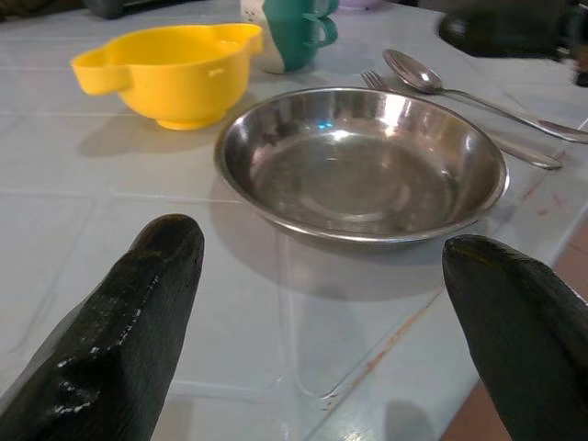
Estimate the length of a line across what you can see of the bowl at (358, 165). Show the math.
True size ≈ 15.3 cm
Edges: (215, 156), (506, 176)
Apparent size = √((506 − 215)² + (176 − 156)²) = 292 px
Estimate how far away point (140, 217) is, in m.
0.210
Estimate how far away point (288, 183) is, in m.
0.228
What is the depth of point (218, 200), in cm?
21.8
